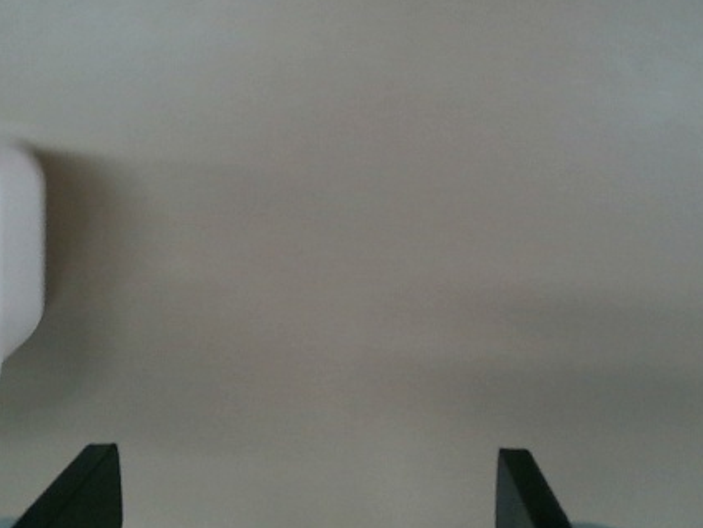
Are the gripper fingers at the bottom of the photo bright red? No, the gripper fingers are dark, nearly black.
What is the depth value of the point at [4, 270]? ~48.6 cm.
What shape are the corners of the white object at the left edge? Smooth and rounded
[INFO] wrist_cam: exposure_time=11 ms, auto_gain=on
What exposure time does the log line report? The log line reports an exposure time of 11 ms.
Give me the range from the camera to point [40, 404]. ~62.7 cm.
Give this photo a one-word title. Emptiness
